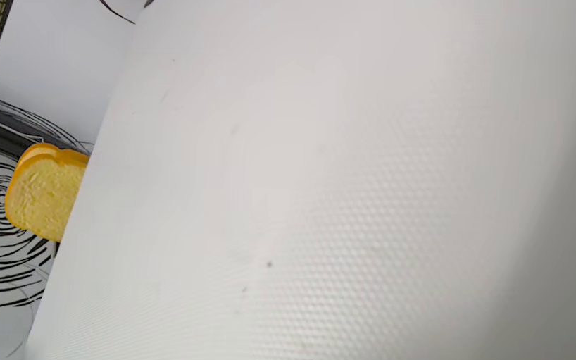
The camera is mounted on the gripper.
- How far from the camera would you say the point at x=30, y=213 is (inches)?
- Its depth is about 24.8 inches.
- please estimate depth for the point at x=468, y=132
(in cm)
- Its depth is about 7.4 centimetres.
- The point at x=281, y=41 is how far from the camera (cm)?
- Maybe 11.6 centimetres.
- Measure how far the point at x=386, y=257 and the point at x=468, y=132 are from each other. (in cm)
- About 2.2 centimetres apart.
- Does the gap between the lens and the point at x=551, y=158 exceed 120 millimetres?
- no
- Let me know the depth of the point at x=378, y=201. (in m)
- The point at x=378, y=201 sits about 0.078 metres away.
